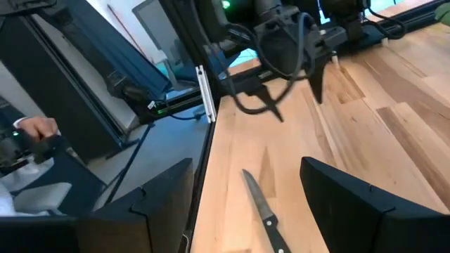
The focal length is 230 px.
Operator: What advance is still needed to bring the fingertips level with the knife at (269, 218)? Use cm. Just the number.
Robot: 14.5
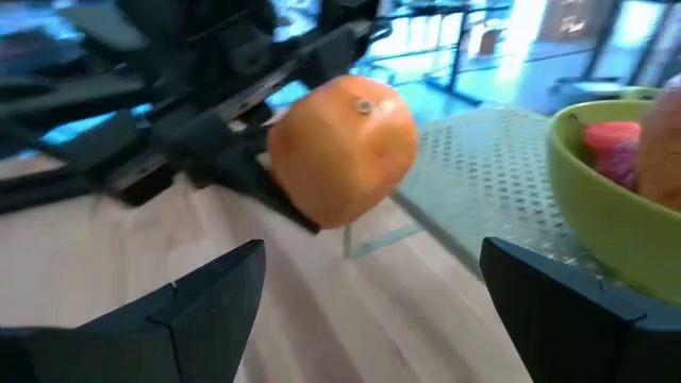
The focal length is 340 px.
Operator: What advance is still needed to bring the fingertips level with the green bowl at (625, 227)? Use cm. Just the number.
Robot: 3.5
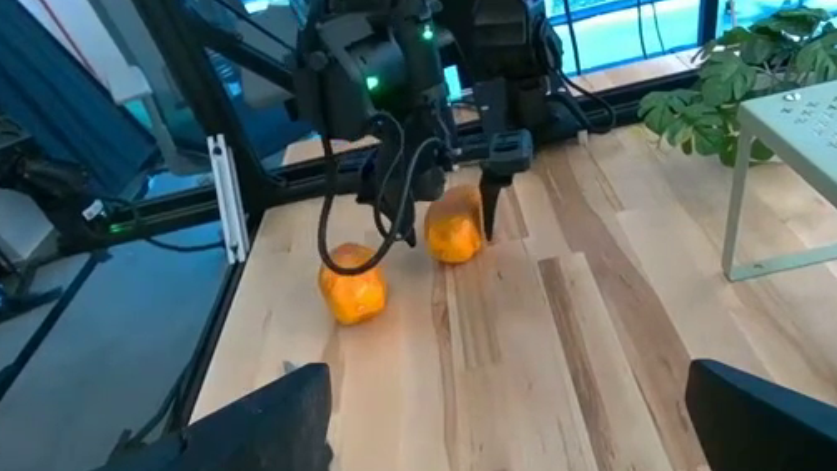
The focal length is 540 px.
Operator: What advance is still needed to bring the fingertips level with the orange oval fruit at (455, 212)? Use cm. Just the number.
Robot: 41.5
